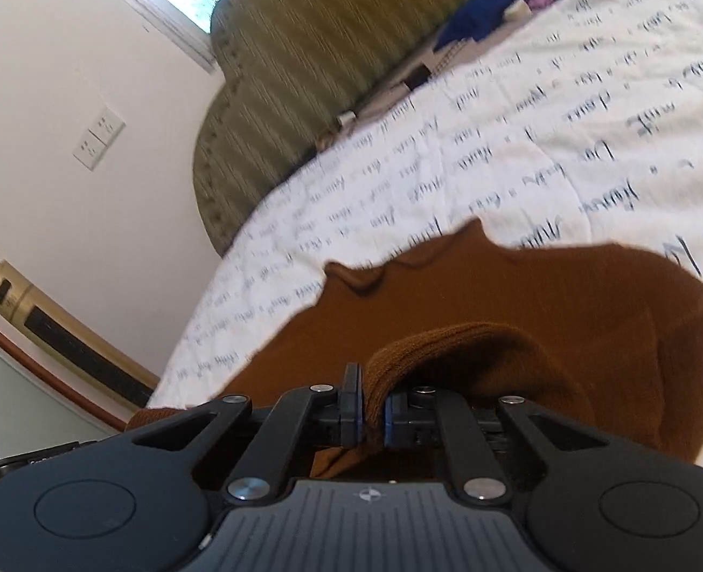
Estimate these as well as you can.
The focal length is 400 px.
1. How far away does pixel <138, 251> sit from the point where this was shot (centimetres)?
roughly 107.0 centimetres
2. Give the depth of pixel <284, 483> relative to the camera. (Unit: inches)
roughly 2.4 inches
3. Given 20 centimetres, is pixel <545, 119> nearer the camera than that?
no
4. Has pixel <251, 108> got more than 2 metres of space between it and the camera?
no
